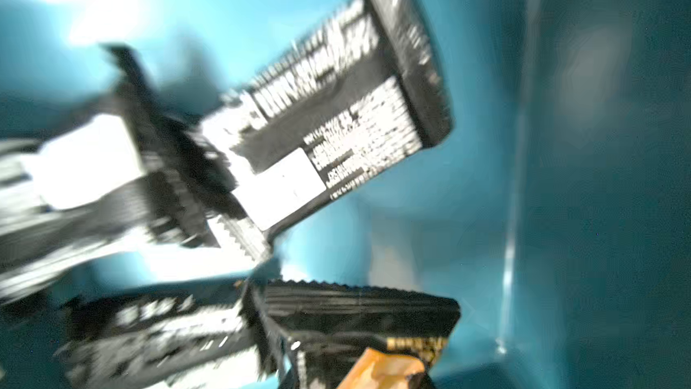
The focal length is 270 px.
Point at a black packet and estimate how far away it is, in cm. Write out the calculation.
Location: (343, 108)
Opposite edges: (230, 162), (430, 45)
Size in pixels = sqrt((430 - 230)**2 + (162 - 45)**2) = 232 px
Real size ~ 7.7 cm
Depth = focal length * real size / size in pixels = 270 * 7.7 / 232 = 9.0 cm
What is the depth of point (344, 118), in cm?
9.5
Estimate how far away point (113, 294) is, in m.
0.111
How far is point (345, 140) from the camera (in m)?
0.098
